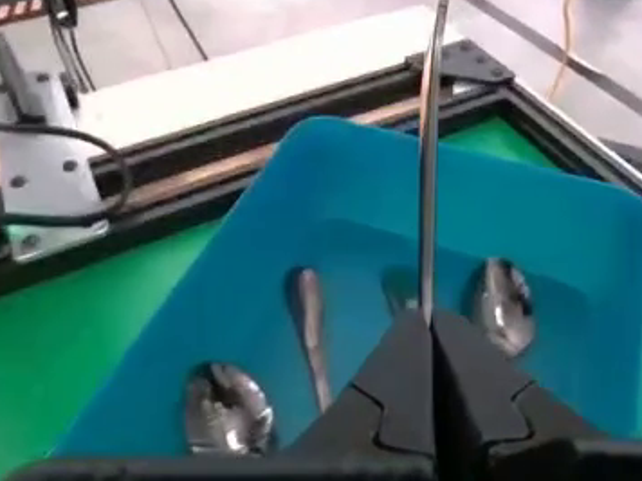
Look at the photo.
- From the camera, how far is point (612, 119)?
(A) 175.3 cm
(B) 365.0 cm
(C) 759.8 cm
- (A) 175.3 cm
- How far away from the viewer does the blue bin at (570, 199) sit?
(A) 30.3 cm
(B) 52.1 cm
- (A) 30.3 cm
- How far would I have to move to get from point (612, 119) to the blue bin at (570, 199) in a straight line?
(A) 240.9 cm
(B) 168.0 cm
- (B) 168.0 cm
